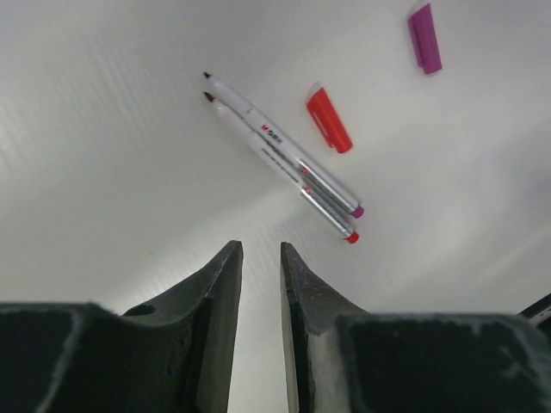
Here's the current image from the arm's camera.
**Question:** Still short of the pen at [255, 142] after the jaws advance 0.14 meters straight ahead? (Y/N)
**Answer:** N

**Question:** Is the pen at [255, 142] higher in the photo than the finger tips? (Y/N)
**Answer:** Y.

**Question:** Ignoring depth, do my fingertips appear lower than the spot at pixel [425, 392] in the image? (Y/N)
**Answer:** N.

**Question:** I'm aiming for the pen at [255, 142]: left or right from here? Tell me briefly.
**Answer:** Horizontally, the pen at [255, 142] is offset from the gripper to the left.

